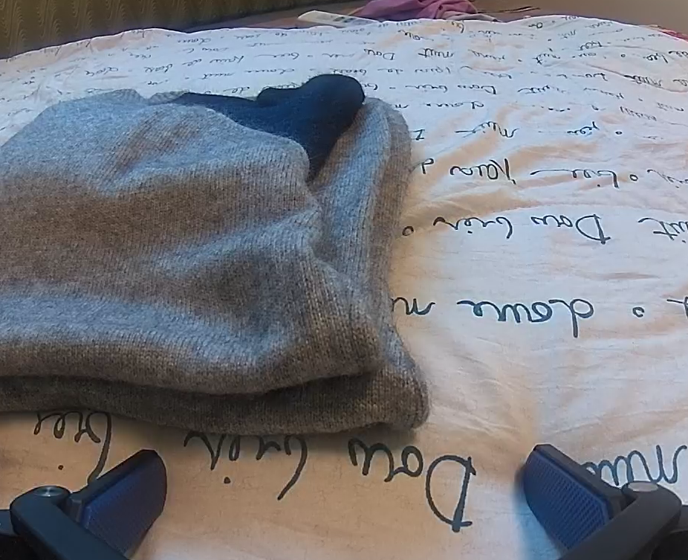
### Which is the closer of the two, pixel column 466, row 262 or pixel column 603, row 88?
pixel column 466, row 262

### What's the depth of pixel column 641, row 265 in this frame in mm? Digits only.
207

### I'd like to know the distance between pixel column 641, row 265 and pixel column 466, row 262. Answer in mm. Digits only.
76

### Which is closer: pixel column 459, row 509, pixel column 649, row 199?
pixel column 459, row 509

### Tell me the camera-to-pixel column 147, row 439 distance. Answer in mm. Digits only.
136

